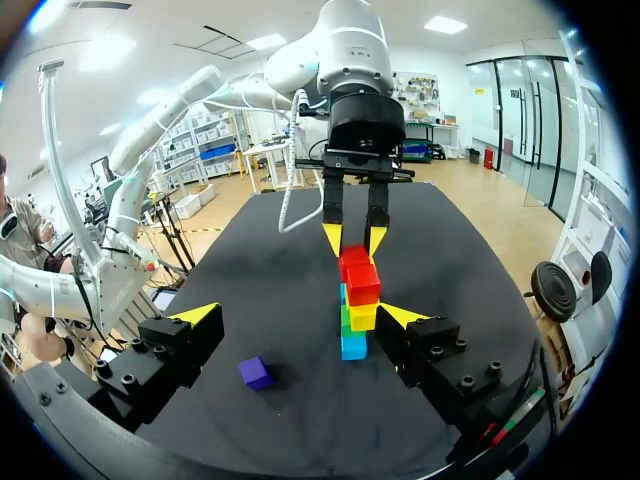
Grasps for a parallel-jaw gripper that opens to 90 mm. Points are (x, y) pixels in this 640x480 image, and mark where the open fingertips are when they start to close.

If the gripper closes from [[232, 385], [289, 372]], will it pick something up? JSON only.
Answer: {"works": true}

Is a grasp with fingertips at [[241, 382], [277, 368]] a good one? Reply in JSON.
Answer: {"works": true}

